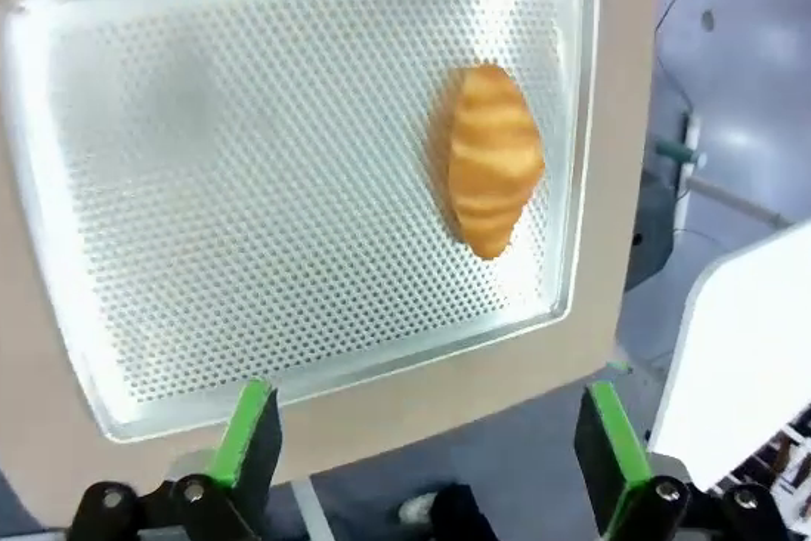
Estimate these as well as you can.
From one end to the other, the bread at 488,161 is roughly 13.5 cm.
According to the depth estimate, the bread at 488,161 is 34.2 cm from the camera.
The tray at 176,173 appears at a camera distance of 29.9 cm.
